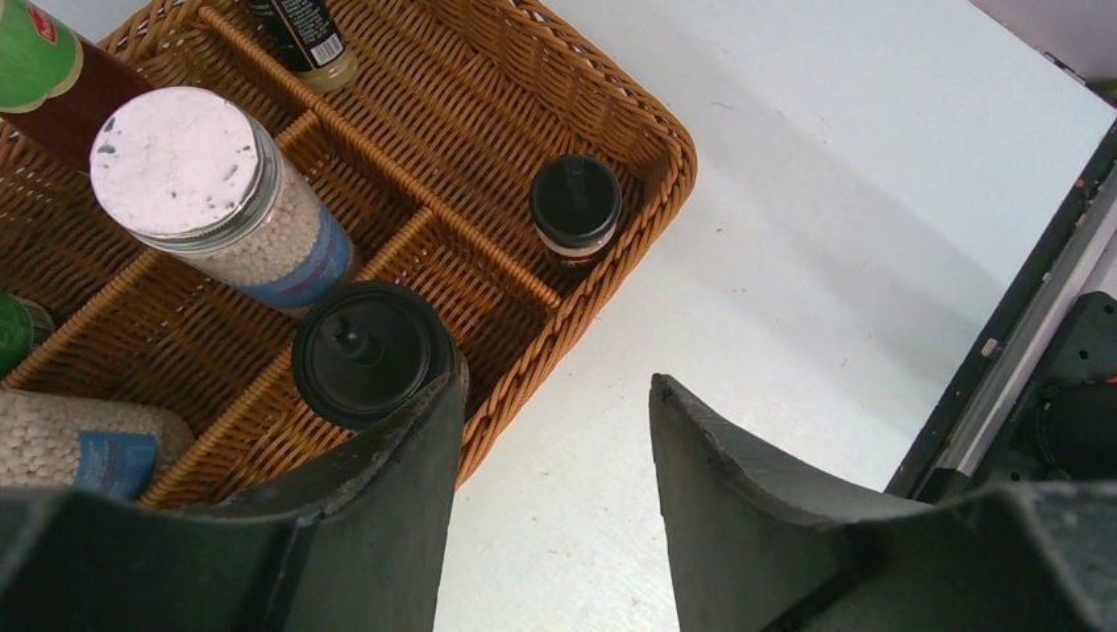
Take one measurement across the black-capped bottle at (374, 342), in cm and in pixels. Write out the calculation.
Actual size ≈ 6.0 cm
Edges: (304, 401), (425, 301)
Size in pixels = √((425 - 304)² + (401 - 301)²) = 157 px
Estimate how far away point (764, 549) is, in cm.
6.5
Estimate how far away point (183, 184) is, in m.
0.192
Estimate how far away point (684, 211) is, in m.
0.378
